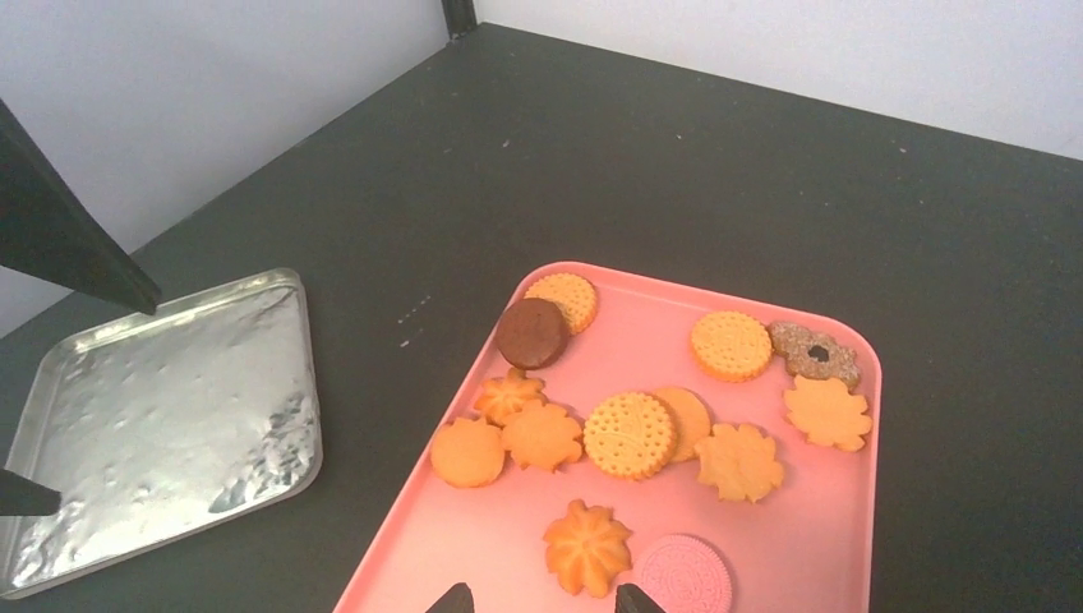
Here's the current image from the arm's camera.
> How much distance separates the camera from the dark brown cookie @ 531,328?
33.3 cm
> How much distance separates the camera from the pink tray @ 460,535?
28.3 cm
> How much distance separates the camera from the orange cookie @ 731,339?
32.7 cm
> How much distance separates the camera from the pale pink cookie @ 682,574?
25.4 cm
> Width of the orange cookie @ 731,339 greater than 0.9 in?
Yes
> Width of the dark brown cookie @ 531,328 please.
4.4 cm
